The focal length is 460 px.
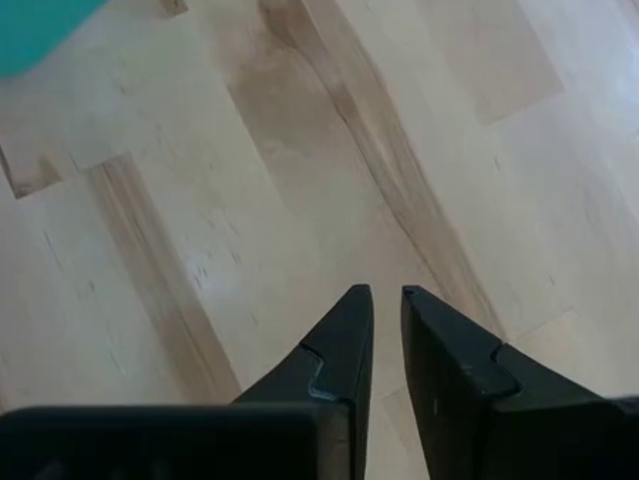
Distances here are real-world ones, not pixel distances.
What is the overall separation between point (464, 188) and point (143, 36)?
0.143 m

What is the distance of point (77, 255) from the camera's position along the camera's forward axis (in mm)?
177

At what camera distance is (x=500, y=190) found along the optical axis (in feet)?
0.615

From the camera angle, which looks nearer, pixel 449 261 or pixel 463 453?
pixel 463 453

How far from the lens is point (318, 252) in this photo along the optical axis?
18.1cm

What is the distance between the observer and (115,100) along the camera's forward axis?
7.24 inches

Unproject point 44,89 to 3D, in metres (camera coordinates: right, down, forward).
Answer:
(-0.105, -0.058, 0.183)

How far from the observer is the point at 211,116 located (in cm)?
18.5

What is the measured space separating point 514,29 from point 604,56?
0.043 meters

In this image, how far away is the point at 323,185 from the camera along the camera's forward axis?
0.184 m

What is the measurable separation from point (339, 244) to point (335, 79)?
6.8cm

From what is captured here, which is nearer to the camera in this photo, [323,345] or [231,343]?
[323,345]

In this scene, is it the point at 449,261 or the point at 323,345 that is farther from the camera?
the point at 449,261

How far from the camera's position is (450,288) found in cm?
18.2

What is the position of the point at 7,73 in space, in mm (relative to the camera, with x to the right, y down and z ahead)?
(-117, -63, 181)

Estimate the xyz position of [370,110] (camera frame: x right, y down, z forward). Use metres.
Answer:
(0.021, -0.053, 0.188)

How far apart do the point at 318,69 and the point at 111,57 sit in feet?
0.265

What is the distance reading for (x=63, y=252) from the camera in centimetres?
17.7

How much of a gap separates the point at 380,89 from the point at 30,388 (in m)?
0.172

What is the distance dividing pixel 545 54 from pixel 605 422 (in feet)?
0.655

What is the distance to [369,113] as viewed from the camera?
0.188 metres
